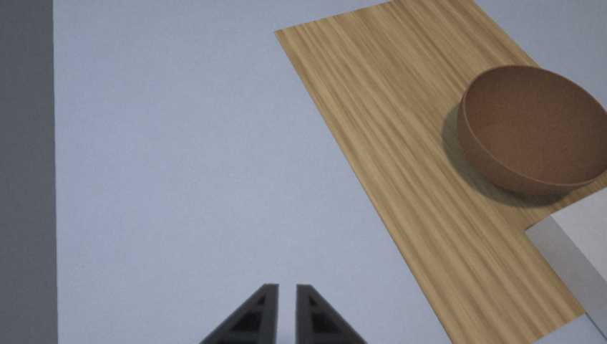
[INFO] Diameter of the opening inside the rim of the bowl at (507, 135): 134 millimetres
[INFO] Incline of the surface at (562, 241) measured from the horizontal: 90°
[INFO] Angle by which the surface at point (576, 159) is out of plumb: 33°
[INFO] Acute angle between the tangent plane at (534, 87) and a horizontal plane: 73°
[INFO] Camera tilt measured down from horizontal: 60°
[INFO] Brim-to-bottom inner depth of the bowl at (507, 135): 58 millimetres
